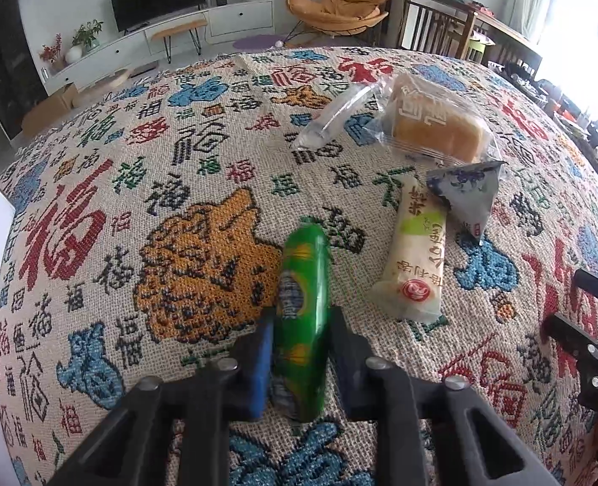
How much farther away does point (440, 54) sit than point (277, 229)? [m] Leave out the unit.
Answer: 1.231
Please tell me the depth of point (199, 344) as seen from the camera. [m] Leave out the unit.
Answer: 0.118
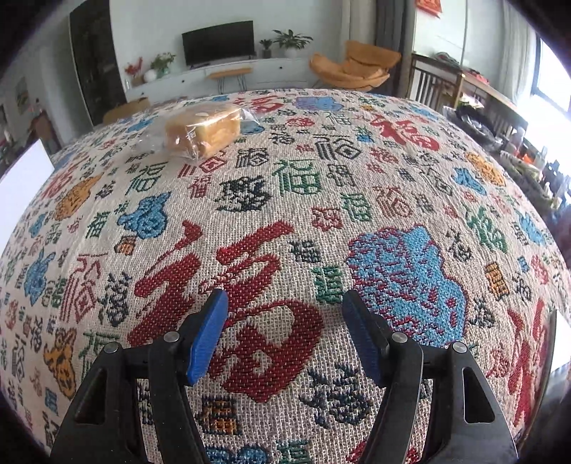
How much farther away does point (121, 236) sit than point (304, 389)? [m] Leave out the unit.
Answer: 0.064
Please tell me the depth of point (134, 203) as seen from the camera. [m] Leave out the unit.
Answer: 0.183
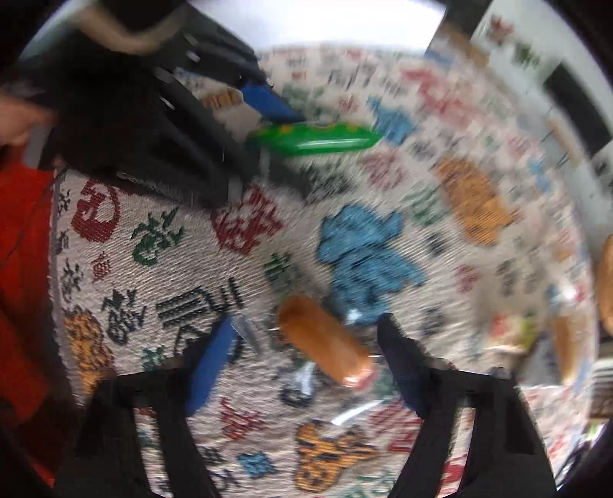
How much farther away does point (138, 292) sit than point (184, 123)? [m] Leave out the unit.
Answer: 0.043
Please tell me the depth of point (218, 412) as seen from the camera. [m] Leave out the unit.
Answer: 0.105
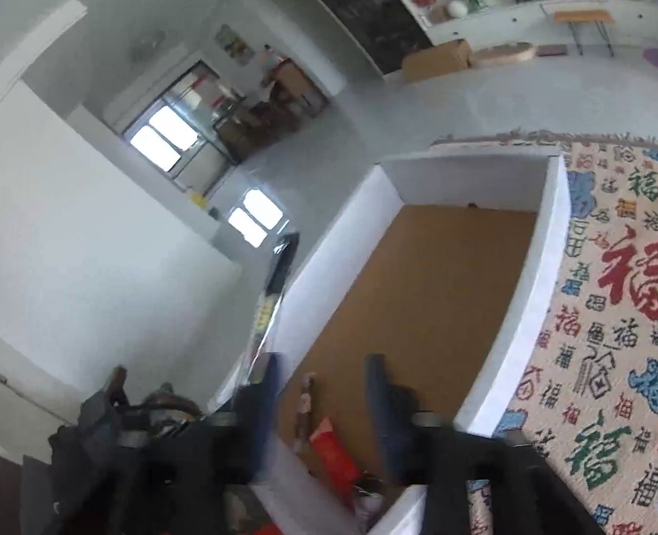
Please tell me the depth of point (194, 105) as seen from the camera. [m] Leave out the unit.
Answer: 3.977
